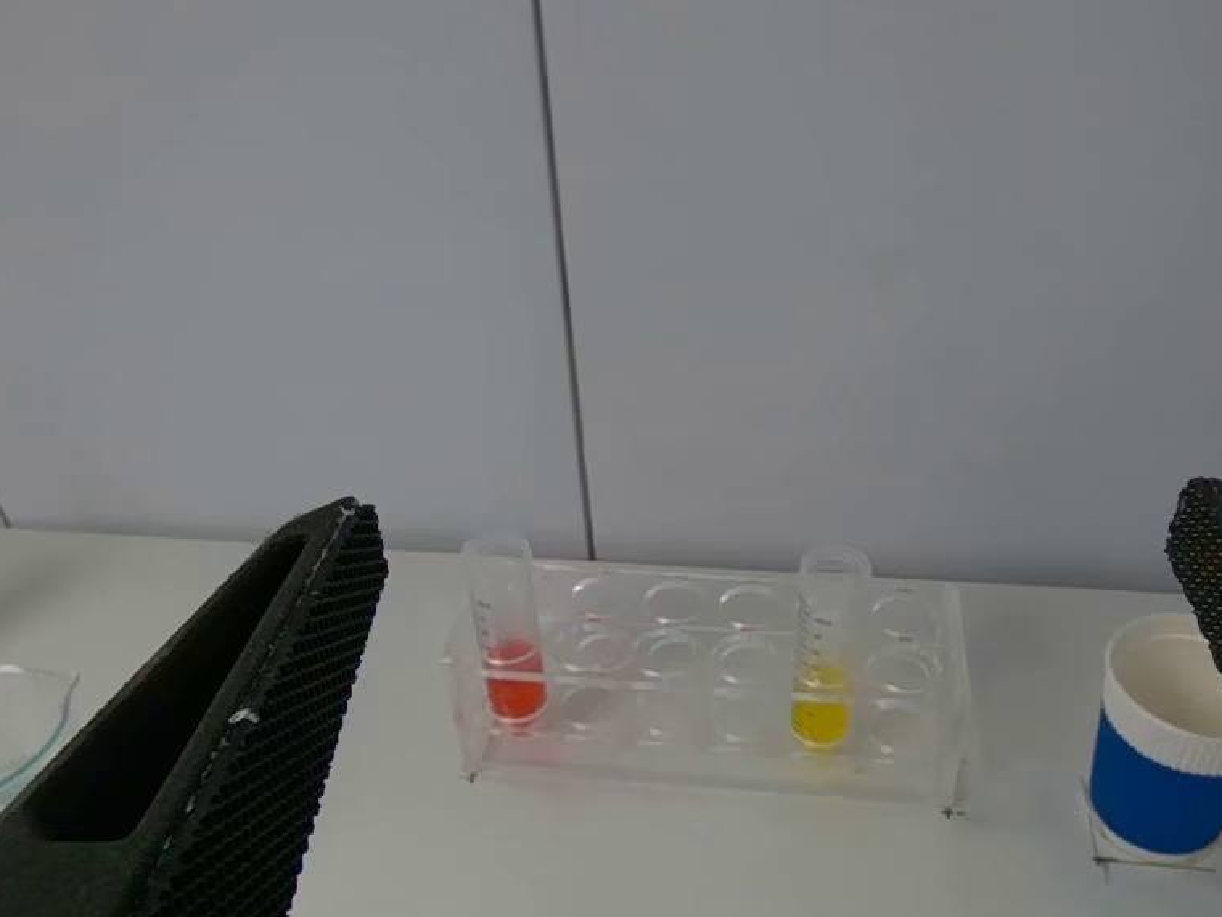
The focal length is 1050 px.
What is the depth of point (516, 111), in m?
0.503
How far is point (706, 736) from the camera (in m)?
0.519
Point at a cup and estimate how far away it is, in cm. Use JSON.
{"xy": [1177, 763], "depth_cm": 41.4}
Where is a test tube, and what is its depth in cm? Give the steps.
Position in the image: (835, 573)
Edge pixels: (825, 752), (835, 546)
Size in pixels = √((835 - 825)² + (752 - 546)²) = 206 px
Actual size ≈ 9.5 cm
Distance from the camera = focal length × actual size / size in pixels = 1050 × 9.5 / 206 = 48.4 cm
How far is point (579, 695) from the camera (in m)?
0.541
